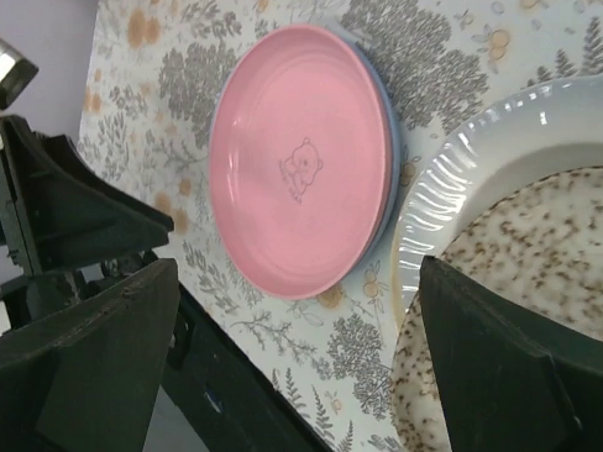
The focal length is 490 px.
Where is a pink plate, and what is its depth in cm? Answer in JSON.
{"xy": [300, 133], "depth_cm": 37.3}
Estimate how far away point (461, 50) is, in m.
0.29
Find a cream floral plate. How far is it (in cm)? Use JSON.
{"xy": [592, 247], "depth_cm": 22.2}
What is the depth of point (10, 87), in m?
0.34
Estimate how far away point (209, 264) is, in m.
0.49
